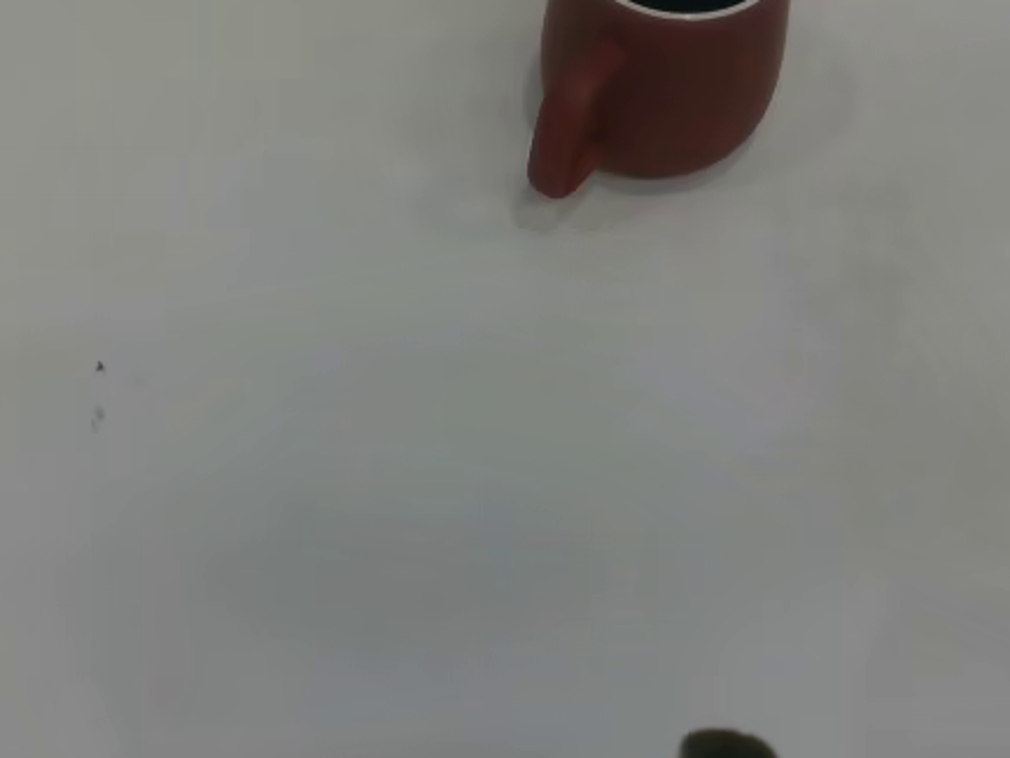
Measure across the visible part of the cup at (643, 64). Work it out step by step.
Real span ≈ 9.2 cm
Edge pixels: (539, 64), (780, 64)
Apparent span = 780 - 539 = 241 px
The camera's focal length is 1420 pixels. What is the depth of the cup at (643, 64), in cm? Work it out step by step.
Distance from the camera = focal length · real span / apparent span = 1420 · 9.2 / 241 = 54.2 cm
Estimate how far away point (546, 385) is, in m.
0.55
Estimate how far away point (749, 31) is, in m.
0.51
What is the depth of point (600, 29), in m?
0.51
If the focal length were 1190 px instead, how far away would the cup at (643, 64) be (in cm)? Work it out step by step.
Distance from the camera = focal length · real span / apparent span = 1190 · 9.2 / 241 = 45.4 cm
